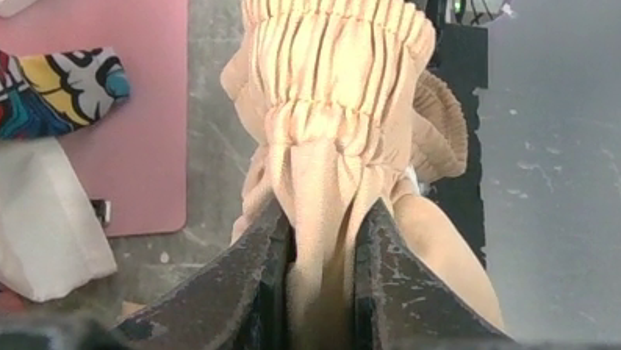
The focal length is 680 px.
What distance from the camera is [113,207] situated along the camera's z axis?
1.803 ft

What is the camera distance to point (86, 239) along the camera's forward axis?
1.716 ft

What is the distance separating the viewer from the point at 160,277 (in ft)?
1.737

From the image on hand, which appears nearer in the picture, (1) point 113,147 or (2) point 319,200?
(2) point 319,200

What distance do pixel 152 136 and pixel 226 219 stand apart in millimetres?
97

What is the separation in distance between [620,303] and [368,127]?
1.540 feet

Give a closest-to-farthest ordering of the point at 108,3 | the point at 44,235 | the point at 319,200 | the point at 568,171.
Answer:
the point at 319,200
the point at 44,235
the point at 568,171
the point at 108,3

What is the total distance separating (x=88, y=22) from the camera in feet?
2.018

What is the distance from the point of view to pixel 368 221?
0.398ft

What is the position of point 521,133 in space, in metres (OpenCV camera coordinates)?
(0.184, -0.036, 0.572)

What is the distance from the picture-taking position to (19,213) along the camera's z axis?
0.507m

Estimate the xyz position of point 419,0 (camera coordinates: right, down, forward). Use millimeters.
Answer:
(23, -36, 137)

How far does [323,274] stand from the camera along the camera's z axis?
111 mm

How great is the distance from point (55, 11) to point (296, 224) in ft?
1.874

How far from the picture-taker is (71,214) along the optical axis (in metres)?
0.527

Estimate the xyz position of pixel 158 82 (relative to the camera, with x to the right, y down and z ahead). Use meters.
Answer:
(-0.130, -0.082, 0.593)

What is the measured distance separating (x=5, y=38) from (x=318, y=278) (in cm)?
58.2

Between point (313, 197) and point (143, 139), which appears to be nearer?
point (313, 197)

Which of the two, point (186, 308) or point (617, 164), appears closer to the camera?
point (186, 308)

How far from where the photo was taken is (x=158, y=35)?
2.004 feet

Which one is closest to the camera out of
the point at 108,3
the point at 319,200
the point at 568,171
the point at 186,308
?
the point at 186,308

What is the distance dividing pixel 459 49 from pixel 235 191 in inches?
9.42

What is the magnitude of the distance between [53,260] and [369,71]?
0.431 meters
